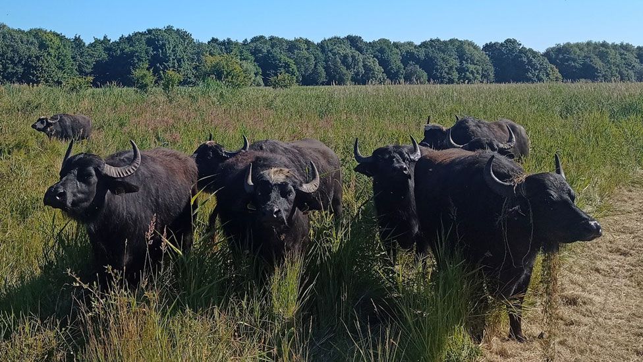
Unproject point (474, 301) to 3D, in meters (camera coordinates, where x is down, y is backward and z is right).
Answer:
(1.02, -4.11, 1.31)

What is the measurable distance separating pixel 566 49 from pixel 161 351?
82146 millimetres

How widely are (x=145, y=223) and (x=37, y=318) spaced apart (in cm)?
120

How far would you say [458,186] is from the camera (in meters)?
4.44

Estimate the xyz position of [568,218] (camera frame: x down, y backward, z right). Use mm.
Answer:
(272, -3490, 1791)

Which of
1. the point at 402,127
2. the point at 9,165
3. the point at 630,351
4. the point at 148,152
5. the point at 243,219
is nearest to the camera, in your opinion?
the point at 630,351

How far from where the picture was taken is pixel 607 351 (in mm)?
3932

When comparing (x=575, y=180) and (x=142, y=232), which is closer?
(x=142, y=232)

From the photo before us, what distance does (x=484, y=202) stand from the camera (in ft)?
13.4

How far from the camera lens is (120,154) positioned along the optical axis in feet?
16.3

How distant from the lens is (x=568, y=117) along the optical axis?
14656 mm

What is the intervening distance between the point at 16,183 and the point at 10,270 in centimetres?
264

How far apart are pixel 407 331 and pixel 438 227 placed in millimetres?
1276

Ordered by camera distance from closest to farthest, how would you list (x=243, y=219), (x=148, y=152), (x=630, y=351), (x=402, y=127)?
(x=630, y=351) < (x=243, y=219) < (x=148, y=152) < (x=402, y=127)

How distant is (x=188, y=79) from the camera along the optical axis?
6056cm

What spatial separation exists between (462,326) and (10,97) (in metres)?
17.9

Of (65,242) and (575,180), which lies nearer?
(65,242)

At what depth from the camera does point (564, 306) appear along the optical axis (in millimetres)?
4664

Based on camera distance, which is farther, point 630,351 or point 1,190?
point 1,190

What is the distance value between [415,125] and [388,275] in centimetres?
908

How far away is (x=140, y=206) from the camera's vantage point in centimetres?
457

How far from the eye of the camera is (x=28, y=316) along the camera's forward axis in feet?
12.4

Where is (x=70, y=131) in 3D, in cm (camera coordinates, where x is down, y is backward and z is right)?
(-127, -1241, -647)
